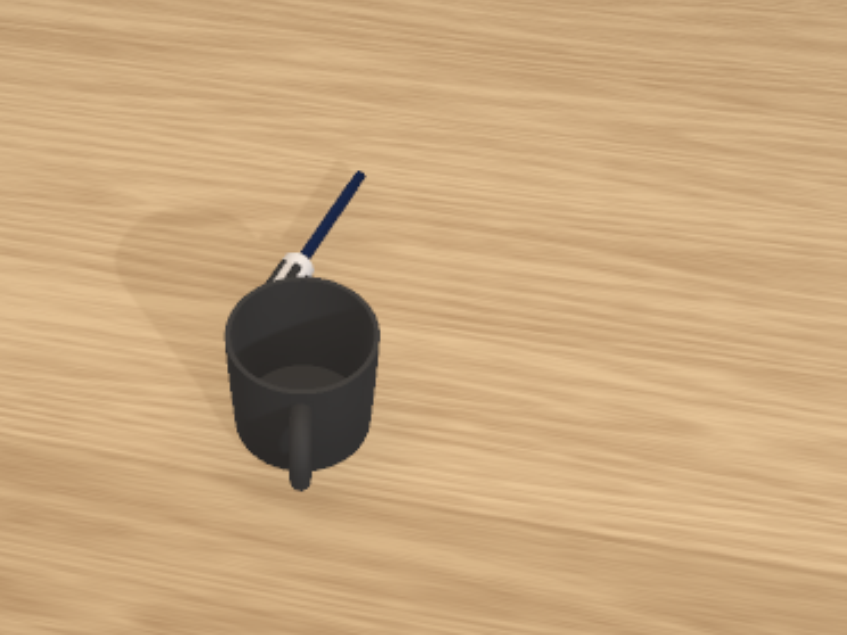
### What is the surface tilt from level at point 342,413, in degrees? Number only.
87

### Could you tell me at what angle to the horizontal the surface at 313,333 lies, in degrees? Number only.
87

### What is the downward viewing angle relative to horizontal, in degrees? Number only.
48

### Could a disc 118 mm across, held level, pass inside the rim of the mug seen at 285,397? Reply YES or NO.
NO.

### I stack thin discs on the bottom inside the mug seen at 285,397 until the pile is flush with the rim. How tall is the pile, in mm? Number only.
59

